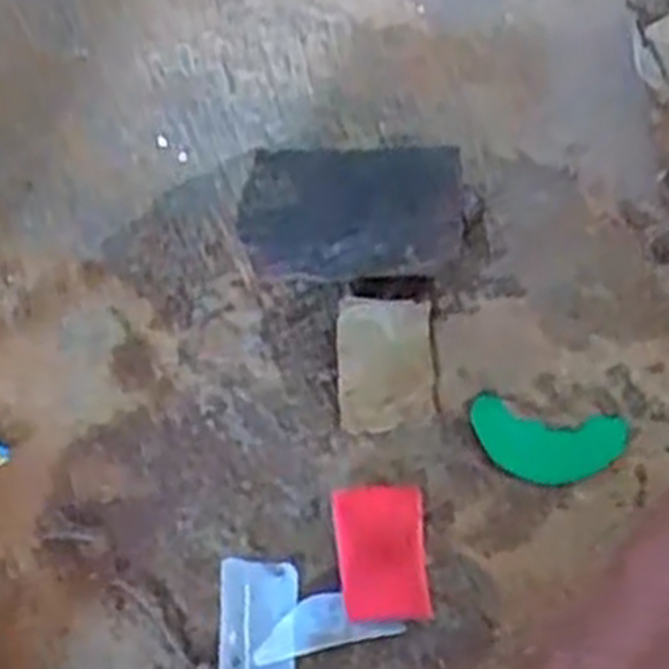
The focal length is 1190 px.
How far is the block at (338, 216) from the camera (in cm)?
66.8
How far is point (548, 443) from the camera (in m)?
0.65
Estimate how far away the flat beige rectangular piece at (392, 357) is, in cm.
66.2
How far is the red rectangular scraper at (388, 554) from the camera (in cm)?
62.4
